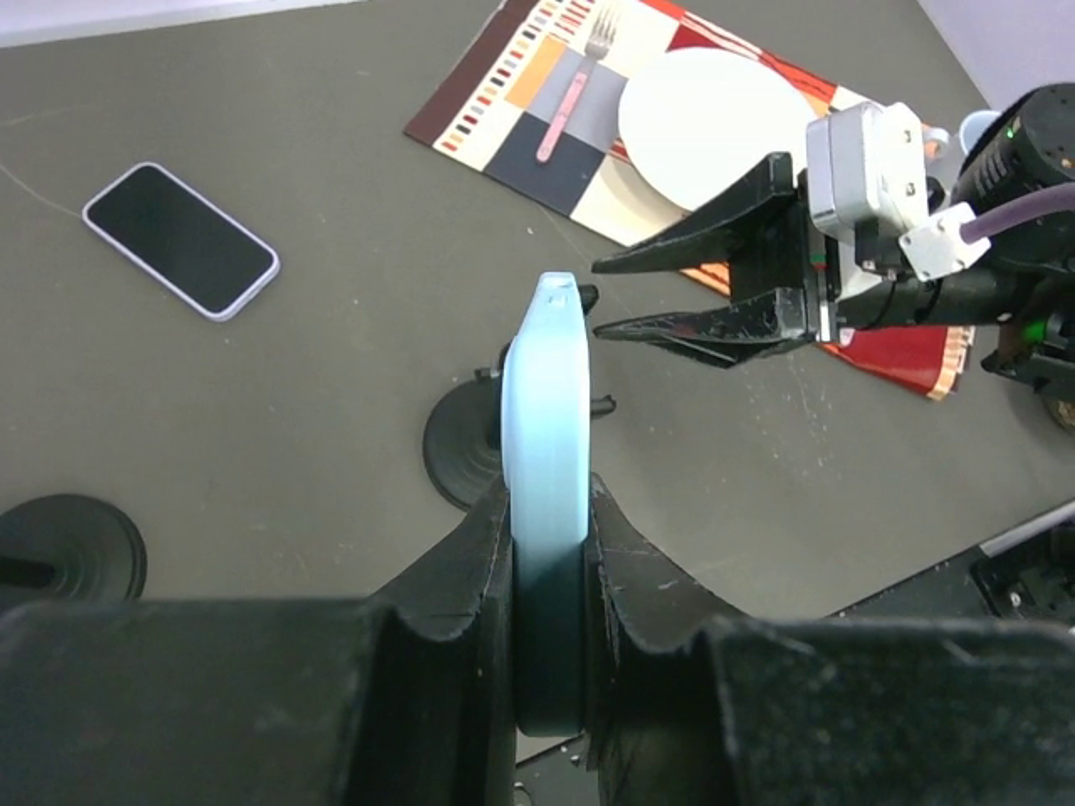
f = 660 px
phone pixel ... (182, 240)
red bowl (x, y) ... Not found.
the fork depth from viewpoint ... 64.8 cm.
